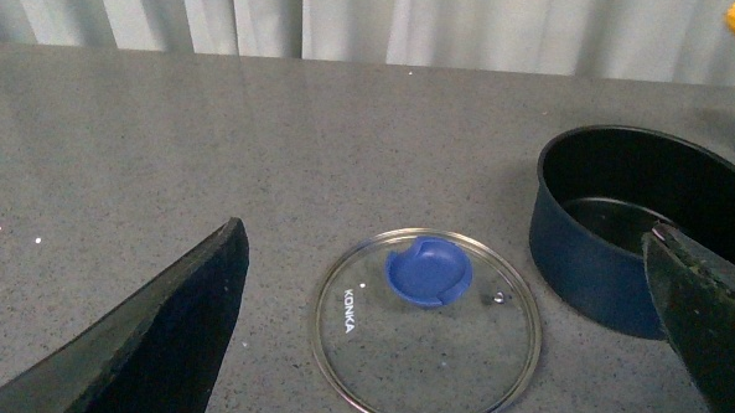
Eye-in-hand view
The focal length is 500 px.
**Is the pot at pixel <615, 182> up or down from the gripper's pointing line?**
You'd move down.

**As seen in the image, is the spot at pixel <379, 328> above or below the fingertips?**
The spot at pixel <379, 328> appears below the fingertips in the image.

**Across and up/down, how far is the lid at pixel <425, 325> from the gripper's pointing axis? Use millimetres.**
Shift 13mm to the right and 226mm down.

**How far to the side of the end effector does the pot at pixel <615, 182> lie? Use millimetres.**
Probably 198mm to the right.

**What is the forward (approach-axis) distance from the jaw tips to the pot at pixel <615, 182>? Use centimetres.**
30cm more.

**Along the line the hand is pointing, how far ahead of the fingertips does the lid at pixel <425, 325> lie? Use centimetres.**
Around 16cm to go.

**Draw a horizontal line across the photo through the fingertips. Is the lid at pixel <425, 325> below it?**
Yes.

